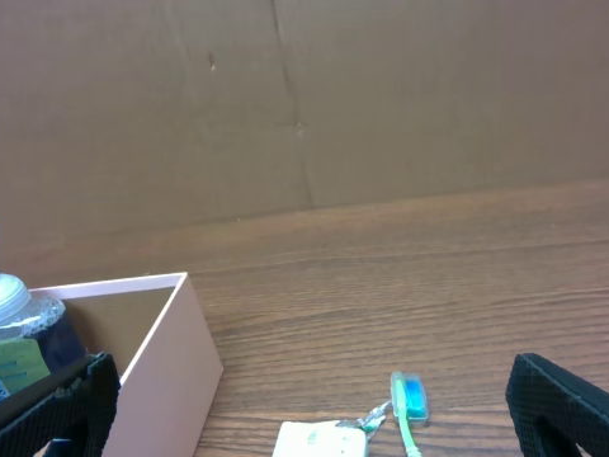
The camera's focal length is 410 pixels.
Is the bottle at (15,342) inside 0.1m of the manipulator's finger tips? Yes or no?
No
